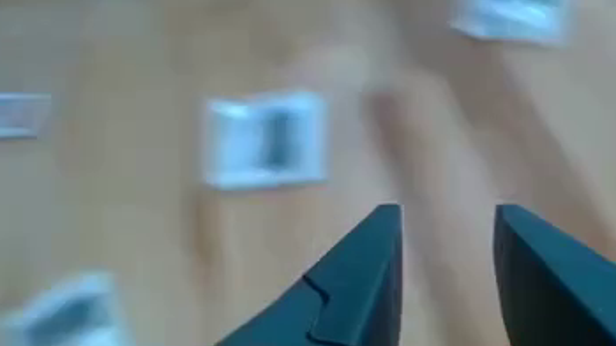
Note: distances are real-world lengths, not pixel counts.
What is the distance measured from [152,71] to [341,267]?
0.30 m

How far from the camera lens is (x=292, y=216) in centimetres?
28.7

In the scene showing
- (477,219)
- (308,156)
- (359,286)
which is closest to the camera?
(359,286)

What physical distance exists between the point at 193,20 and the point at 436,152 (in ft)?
0.60

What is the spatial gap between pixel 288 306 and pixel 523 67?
256 mm

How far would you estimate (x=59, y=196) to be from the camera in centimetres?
33.3

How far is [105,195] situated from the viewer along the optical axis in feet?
1.07

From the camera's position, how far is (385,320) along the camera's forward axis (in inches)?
3.12

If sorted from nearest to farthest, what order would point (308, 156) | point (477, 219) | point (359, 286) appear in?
point (359, 286) < point (477, 219) < point (308, 156)

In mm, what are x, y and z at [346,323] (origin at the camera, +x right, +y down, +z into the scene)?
(5, 16, 64)

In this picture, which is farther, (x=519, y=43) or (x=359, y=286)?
(x=519, y=43)

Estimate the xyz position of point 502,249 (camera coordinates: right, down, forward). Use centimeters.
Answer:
(3.3, 1.3, 9.5)

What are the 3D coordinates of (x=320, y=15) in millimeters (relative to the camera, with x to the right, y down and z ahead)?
(8, -96, 342)

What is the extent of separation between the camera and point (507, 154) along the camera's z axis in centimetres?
26.9

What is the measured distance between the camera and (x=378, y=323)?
7.4 centimetres

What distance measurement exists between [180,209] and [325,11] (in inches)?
5.59

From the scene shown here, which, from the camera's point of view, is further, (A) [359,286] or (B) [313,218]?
(B) [313,218]

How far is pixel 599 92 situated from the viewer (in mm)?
268

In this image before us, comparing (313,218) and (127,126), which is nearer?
(313,218)

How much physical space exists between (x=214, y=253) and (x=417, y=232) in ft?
0.33

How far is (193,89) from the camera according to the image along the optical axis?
1.124 feet

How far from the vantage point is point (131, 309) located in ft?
0.96
